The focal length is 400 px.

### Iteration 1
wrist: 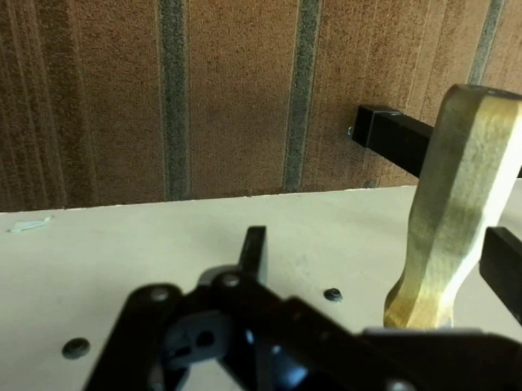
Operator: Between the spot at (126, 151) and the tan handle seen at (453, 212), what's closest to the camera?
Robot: The tan handle seen at (453, 212).
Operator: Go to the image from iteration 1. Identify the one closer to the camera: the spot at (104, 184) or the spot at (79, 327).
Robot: The spot at (79, 327).

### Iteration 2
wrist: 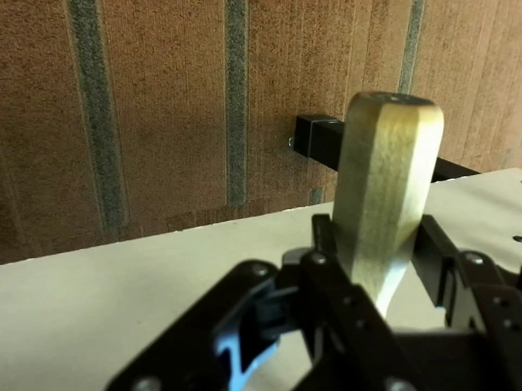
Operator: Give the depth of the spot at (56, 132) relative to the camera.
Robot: ~0.855 meters.
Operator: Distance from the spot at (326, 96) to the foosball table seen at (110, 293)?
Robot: ~0.950 meters.
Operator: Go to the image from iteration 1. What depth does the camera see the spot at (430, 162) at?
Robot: ~0.163 meters.
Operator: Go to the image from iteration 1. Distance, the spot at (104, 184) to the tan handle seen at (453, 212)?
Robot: ~0.905 meters.
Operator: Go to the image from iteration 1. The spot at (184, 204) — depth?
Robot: ~0.415 meters.
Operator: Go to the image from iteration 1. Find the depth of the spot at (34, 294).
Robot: ~0.274 meters.
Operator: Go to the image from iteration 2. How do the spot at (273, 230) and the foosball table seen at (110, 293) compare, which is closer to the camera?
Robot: The foosball table seen at (110, 293).
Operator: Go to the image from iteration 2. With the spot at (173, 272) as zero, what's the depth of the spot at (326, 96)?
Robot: ~0.790 meters.
